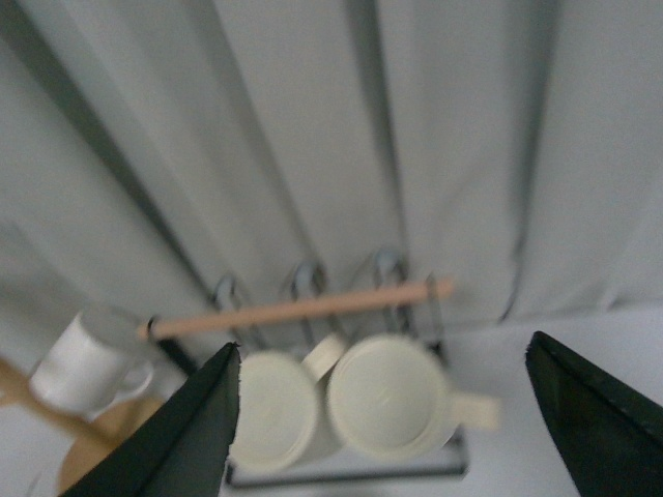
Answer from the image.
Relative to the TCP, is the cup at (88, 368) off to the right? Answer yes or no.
no
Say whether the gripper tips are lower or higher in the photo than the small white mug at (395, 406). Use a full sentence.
The gripper tips are higher in the photo.
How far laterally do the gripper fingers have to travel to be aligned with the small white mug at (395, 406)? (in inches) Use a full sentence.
The lateral move that lines the hand up with the small white mug at (395, 406) is 1 inch to the right.
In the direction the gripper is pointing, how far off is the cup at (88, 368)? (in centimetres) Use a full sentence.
The approach depth from the fingertips to the cup at (88, 368) is about 16 centimetres.
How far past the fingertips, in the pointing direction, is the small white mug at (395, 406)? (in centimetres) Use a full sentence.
Looking down the gripper's axis, the fingertips are behind the small white mug at (395, 406) by 8 centimetres.
